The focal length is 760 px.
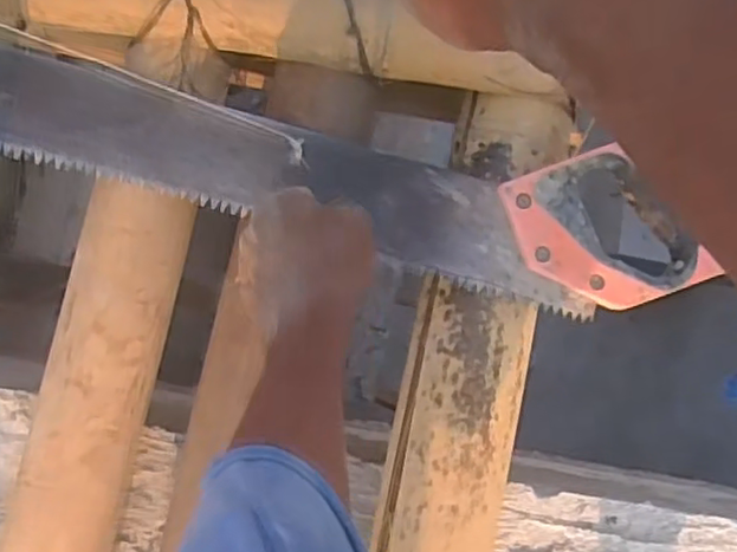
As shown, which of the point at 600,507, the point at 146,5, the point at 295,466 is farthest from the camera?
the point at 600,507

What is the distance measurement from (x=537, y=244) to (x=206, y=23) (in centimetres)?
26.7

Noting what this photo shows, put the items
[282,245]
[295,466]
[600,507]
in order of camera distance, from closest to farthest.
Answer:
[295,466]
[282,245]
[600,507]

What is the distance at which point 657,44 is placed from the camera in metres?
0.171

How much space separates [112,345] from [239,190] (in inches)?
5.14

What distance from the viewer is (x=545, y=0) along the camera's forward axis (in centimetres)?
18.2

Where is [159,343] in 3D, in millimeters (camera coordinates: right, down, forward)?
(-143, 46, 520)

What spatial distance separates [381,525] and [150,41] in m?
0.368

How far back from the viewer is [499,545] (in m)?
0.612

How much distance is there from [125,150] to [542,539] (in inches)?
17.17

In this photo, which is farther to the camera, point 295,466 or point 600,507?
point 600,507

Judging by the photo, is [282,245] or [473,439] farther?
[473,439]

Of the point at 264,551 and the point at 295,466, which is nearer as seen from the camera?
the point at 264,551

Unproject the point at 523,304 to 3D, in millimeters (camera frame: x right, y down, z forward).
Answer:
(109, 20, 537)

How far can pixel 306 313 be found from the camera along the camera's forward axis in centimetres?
38.1

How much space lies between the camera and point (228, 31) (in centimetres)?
50.4

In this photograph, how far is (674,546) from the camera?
2.067 feet

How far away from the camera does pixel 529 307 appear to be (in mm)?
541

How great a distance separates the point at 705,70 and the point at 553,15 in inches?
1.49

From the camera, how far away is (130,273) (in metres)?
0.502

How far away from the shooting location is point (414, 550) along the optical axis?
1.693ft

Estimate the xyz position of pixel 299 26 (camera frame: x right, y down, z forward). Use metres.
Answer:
(-0.046, -0.167, 0.505)

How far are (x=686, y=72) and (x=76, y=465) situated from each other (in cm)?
44.7
